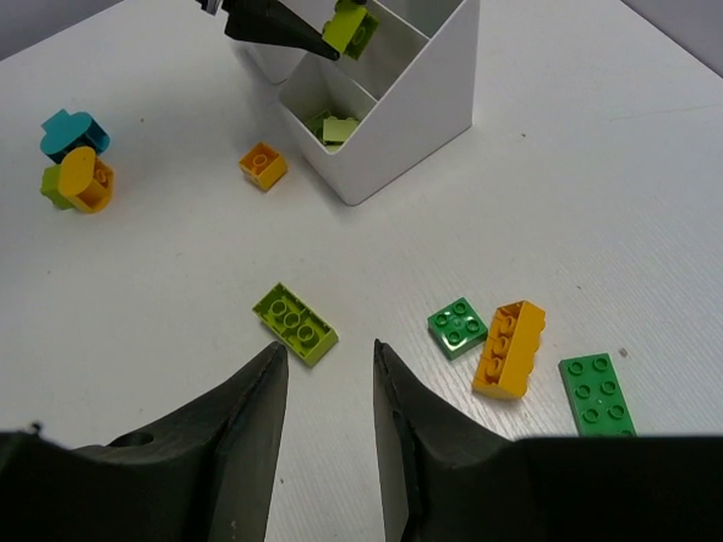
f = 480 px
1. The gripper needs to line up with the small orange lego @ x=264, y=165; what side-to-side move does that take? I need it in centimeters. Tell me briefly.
About 7.5 cm left, I think.
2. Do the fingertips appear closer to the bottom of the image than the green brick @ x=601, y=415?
No.
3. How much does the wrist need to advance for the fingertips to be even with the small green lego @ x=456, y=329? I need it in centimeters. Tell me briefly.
11.9 cm from the fingertips.
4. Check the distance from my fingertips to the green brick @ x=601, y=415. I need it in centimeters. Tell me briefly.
Something like 23.8 cm.
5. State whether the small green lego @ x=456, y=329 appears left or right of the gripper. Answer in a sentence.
I'd say right.
